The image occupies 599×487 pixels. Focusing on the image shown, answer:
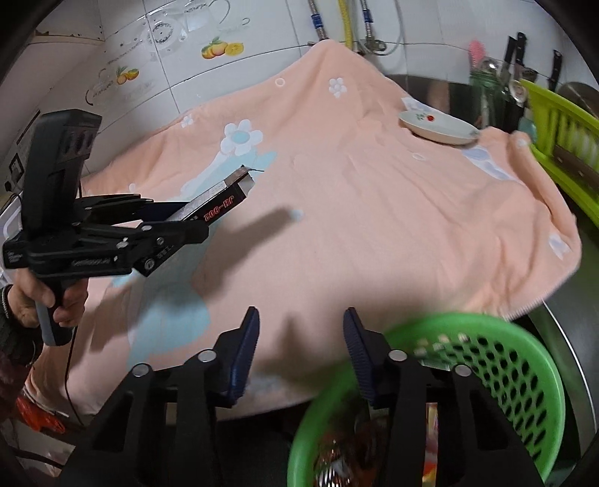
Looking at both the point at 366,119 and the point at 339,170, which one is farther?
the point at 366,119

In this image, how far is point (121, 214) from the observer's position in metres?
0.15

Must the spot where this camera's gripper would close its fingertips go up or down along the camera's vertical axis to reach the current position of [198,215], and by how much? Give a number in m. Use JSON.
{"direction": "up", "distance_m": 0.064}

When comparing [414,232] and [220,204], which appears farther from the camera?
[414,232]

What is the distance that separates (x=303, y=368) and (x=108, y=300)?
27.8 centimetres

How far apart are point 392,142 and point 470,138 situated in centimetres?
17.9

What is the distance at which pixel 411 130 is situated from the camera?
0.36 meters

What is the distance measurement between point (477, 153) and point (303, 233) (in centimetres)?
36.9

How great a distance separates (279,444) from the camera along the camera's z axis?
0.22 meters

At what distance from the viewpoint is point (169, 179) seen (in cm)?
46.2

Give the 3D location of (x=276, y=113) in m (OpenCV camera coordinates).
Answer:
(-0.048, -0.316, 0.445)

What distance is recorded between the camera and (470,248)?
0.16 meters

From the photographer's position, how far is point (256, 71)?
411mm

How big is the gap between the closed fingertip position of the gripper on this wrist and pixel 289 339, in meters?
0.04

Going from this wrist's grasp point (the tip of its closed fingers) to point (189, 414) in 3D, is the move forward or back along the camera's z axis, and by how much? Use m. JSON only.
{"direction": "back", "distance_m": 0.081}

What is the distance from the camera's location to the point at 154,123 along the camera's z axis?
1.375 ft

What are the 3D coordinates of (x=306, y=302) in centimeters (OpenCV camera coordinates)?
(0.6, 3.8, 18.1)

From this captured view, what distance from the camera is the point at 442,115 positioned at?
0.39 metres

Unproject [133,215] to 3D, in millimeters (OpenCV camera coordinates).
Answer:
(-141, -34, 159)

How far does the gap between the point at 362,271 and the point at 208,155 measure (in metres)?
0.46

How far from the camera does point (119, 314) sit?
0.706 ft

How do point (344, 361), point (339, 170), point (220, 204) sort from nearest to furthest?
point (220, 204), point (344, 361), point (339, 170)

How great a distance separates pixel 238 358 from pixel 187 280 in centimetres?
18.0

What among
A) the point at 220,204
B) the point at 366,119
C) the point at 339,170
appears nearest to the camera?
the point at 220,204

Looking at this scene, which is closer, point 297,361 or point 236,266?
point 297,361

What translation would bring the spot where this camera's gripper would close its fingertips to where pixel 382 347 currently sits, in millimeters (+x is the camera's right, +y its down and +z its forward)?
(32, 1, -46)

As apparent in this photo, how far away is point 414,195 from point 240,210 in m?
0.22
